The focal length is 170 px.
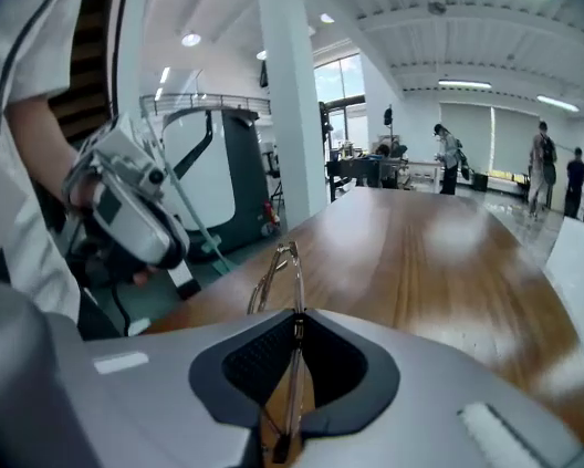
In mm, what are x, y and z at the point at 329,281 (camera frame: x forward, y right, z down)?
(256, 58, 76)

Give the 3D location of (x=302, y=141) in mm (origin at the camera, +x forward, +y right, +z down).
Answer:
(908, 59, -550)

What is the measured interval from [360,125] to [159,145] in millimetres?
6183

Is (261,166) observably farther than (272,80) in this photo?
Yes

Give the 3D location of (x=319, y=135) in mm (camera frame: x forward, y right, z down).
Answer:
(992, 175, -648)

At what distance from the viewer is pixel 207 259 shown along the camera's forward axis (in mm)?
1102

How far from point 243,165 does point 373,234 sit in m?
1.05

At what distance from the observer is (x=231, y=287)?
27.0 centimetres

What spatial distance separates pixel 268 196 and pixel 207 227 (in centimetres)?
52.4

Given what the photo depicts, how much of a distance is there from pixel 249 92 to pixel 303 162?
7655 mm

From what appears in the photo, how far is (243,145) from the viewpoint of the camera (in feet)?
3.55

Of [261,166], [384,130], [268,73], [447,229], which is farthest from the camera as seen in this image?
[384,130]

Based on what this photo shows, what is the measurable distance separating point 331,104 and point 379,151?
14.902 ft

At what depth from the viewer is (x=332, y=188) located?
1.55 meters

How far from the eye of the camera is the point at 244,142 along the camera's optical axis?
1.08 m

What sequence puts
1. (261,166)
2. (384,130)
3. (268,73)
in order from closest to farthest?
(268,73), (261,166), (384,130)

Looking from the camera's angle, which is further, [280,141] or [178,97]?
[178,97]

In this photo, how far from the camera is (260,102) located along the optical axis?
249.46 inches

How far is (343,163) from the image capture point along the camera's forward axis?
1344 mm

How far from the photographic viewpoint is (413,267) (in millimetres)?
249

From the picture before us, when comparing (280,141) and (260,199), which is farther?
(260,199)

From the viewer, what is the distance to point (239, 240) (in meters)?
1.25

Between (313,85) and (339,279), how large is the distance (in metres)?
1.17
